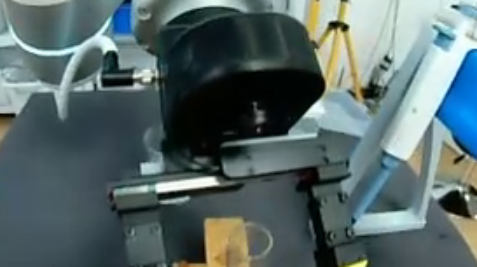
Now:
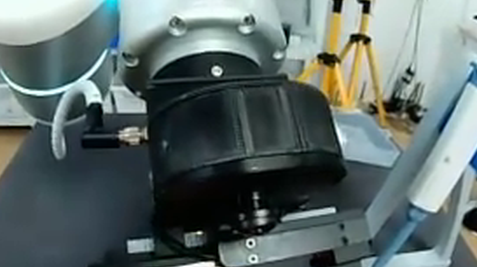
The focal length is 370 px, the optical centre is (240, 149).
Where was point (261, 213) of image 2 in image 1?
[260, 116]
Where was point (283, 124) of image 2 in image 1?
[278, 42]
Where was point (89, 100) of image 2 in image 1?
[106, 49]
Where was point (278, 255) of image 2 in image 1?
[272, 167]
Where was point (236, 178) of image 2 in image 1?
[240, 78]
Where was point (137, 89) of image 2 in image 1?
[146, 42]
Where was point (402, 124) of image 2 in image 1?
hidden
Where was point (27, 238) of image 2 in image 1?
[24, 204]
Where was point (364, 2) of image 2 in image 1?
out of view
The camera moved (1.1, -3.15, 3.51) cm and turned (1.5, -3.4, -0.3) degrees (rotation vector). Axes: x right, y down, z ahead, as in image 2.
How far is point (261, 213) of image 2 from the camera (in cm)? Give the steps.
Same point in image 1: (260, 116)
Lens distortion: small
Without the rotation = (260, 116) rotated by (-1.5, 3.4, 0.3) degrees = (282, 126)
Parallax in y = 126 - 213 = -87 px
Pixels from centre = 126 - 149 = -23 px
Depth = (focal length * move down - pixels from centre * move ahead) / parallax = (370 * (-3.15) - (-23) * 3.51) / (-87) = (-1165.5 - (-80.73)) / (-87) = -1084.77 / (-87) = 12.5 cm
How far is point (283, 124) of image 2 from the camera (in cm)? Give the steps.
Same point in image 1: (278, 42)
Lens distortion: small
Without the rotation = (278, 42) rotated by (-1.5, 3.4, 0.3) degrees = (301, 52)
Parallax in y = 52 - 124 = -72 px
Pixels from centre = 52 - 149 = -97 px
Depth = (focal length * move down - pixels from centre * move ahead) / parallax = (370 * (-3.15) - (-97) * 3.51) / (-72) = (-1165.5 - (-340.47)) / (-72) = -825.03 / (-72) = 11.5 cm
